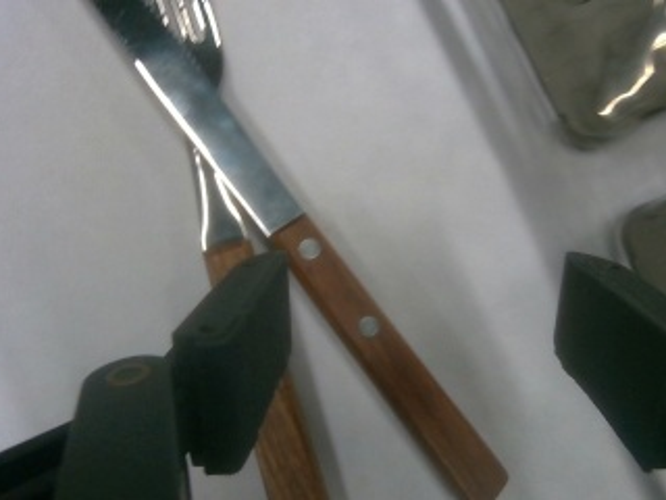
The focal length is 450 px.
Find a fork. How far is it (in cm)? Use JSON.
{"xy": [284, 448], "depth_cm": 12.4}
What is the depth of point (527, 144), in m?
0.146
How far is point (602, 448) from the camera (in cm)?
14.3
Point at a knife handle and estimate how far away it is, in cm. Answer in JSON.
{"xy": [421, 403], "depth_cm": 12.7}
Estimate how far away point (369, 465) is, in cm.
13.7
